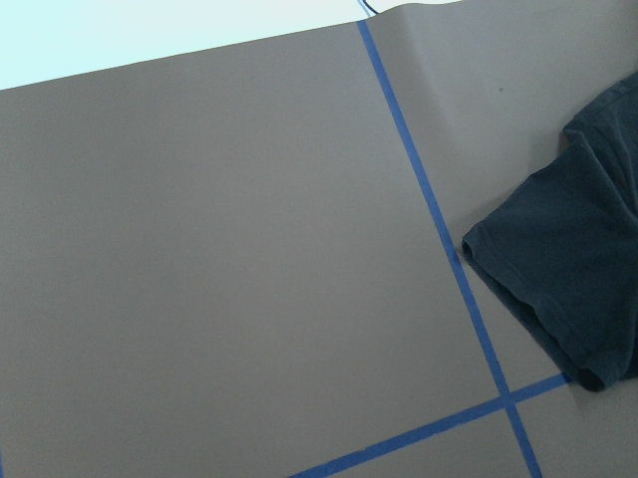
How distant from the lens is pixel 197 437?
1.201 feet

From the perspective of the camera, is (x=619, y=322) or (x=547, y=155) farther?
(x=547, y=155)

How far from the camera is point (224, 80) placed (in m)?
0.457

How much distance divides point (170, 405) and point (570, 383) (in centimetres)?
34.5

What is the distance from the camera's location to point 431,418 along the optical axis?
0.390m

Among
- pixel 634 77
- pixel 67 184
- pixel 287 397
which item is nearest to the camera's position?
pixel 287 397

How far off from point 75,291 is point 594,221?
483 millimetres

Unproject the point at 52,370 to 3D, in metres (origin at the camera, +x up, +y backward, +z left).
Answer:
(-0.103, -0.368, 0.212)

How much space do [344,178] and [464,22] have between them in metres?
0.236

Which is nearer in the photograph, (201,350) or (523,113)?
(201,350)

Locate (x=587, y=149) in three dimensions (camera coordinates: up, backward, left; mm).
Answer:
(89, -449, -260)

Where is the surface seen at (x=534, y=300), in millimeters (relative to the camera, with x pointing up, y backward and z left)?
(-53, -422, -196)

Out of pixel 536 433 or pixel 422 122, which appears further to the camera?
pixel 422 122

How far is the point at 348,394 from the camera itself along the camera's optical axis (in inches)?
15.25

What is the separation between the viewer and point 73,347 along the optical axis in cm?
37.4

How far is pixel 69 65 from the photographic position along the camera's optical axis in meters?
0.456

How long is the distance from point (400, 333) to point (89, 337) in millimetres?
260

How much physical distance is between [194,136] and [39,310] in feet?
0.656

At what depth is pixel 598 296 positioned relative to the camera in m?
0.435

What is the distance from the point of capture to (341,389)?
38.8 centimetres

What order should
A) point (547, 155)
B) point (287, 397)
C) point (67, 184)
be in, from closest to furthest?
point (287, 397), point (67, 184), point (547, 155)

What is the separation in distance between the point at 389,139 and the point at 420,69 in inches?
3.62

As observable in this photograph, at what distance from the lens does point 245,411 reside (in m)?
0.375
